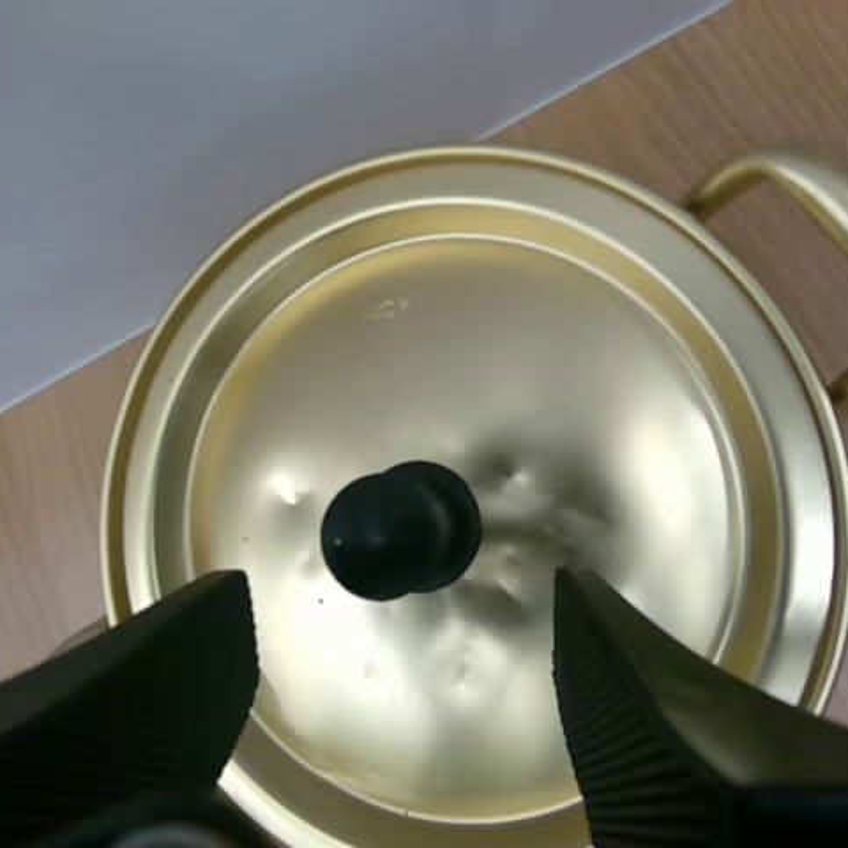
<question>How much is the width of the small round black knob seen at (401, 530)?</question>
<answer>Around 3.4 cm across.</answer>
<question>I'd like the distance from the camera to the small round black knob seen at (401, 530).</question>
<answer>Close to 12.9 cm.</answer>
